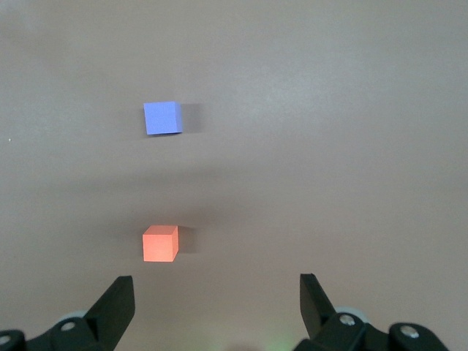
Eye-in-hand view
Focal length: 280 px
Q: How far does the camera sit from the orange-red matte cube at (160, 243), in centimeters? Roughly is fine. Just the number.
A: 59
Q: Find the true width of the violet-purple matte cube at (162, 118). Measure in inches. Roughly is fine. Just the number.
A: 3
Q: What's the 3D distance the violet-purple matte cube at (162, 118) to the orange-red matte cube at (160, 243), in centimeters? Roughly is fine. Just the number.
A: 26
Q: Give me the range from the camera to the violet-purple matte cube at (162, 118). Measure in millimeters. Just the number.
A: 544
